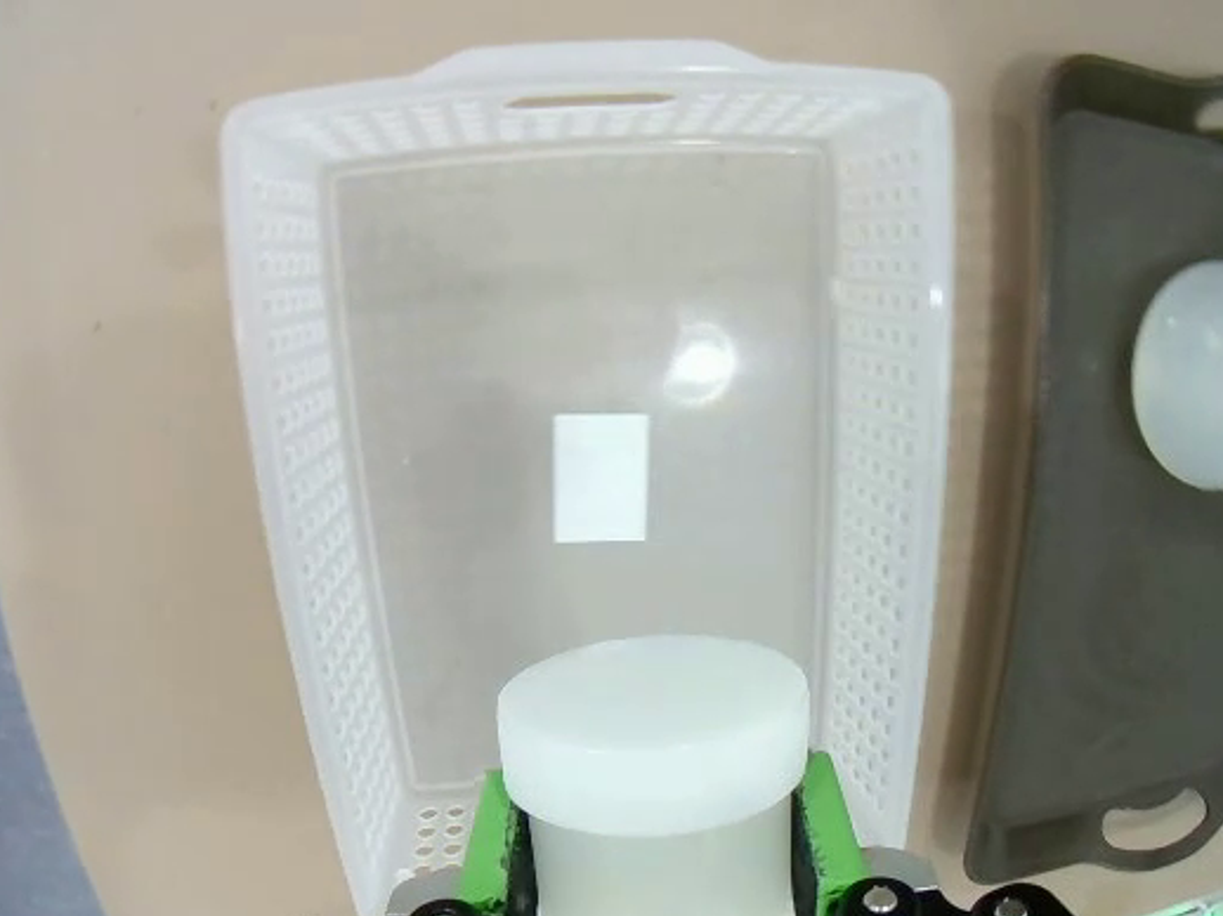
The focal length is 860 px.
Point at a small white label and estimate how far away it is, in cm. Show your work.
Pixel: (600, 482)
Edge pixels: (602, 414), (602, 541)
Apparent span = 541 - 414 = 127 px
Real span ≈ 4.9 cm
Depth = focal length · real span / apparent span = 860 · 4.9 / 127 = 33.2 cm
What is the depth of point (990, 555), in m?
0.355
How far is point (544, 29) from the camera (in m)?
0.264
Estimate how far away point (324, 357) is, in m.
0.285
